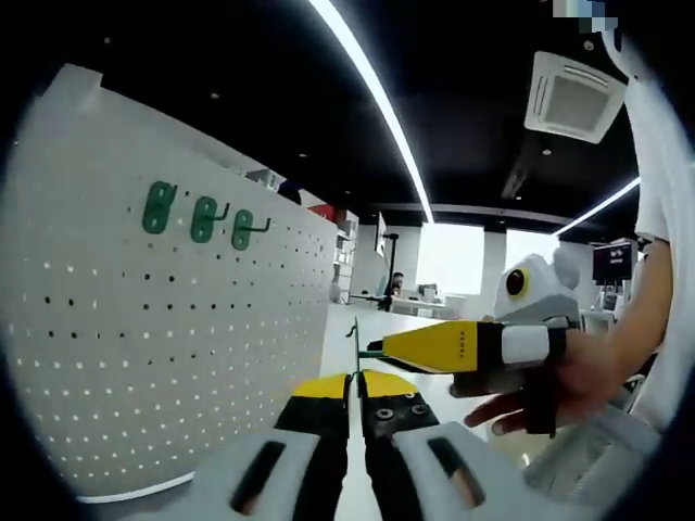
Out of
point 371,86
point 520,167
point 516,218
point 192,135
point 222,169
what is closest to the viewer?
point 222,169

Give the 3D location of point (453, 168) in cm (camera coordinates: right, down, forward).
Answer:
(163.4, -153.6, 318.3)

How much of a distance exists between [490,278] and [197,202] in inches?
226.71

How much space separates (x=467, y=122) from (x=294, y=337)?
9.513 ft

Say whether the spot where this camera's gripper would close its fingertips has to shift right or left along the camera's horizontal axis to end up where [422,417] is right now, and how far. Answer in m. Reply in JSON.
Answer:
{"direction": "right", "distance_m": 0.026}

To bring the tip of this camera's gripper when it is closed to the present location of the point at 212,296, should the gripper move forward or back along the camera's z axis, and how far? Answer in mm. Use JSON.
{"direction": "forward", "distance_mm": 78}

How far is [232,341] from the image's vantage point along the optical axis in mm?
228

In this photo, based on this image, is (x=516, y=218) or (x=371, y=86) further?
(x=516, y=218)

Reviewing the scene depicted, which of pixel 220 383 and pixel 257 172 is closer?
pixel 220 383

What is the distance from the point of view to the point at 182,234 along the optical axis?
0.17 meters

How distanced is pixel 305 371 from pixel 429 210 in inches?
179.76

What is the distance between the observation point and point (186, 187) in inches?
6.28

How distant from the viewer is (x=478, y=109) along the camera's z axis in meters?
1.80

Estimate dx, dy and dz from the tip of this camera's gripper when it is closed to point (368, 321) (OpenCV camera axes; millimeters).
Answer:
(115, 312, 1312)

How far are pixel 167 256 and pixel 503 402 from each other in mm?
304

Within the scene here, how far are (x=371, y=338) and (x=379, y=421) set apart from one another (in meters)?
1.03

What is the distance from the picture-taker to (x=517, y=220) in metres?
4.50

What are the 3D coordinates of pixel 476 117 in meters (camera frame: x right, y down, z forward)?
(1.438, -1.692, 1.948)

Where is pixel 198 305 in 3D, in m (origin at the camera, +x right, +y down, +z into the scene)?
(-0.149, 0.039, 0.186)

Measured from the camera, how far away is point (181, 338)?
0.550 feet

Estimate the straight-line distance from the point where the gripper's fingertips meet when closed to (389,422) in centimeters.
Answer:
6.6

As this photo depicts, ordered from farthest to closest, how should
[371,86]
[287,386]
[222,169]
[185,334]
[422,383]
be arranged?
1. [371,86]
2. [422,383]
3. [287,386]
4. [222,169]
5. [185,334]

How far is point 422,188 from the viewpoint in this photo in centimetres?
347.3

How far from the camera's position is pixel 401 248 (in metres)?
5.43

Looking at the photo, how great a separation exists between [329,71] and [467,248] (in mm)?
4761

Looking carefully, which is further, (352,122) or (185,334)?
(352,122)

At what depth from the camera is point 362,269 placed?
534.2cm
